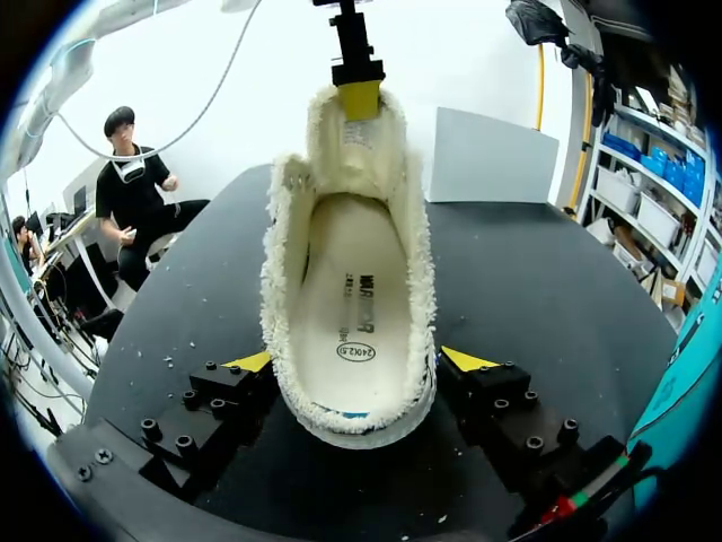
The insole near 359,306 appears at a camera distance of twelve centimetres.
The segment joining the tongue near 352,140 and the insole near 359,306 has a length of eleven centimetres.
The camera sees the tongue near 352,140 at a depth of fourteen centimetres.
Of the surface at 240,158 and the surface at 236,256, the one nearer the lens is the surface at 236,256.
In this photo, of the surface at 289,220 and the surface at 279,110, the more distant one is the surface at 279,110.
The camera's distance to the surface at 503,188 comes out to thirty-three centimetres.
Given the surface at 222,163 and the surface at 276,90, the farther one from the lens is the surface at 222,163.
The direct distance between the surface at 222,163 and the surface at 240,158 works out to thirteen centimetres.
